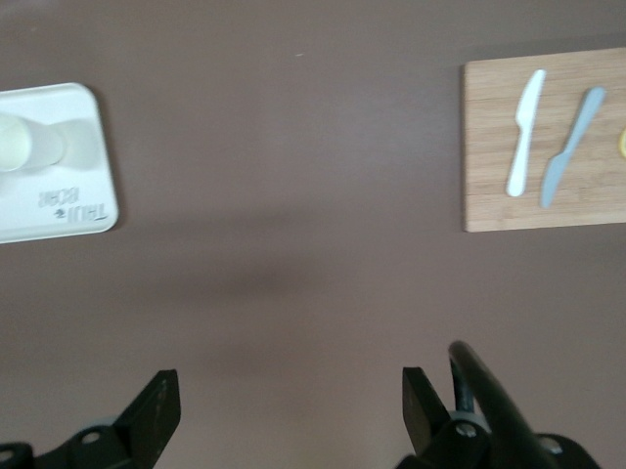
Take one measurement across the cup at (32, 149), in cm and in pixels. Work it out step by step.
Real span ≈ 6.2 cm
Opposite edges: (32, 121), (32, 167)
Apparent span = 167 - 121 = 46 px
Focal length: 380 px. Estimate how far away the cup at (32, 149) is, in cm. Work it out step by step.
Distance = focal length * real span / apparent span = 380 * 6.2 / 46 = 51.2 cm
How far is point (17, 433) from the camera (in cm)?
66.4
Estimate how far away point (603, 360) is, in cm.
59.6
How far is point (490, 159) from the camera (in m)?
0.54
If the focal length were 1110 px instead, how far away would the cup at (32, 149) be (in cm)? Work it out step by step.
Distance = focal length * real span / apparent span = 1110 * 6.2 / 46 = 149.6 cm
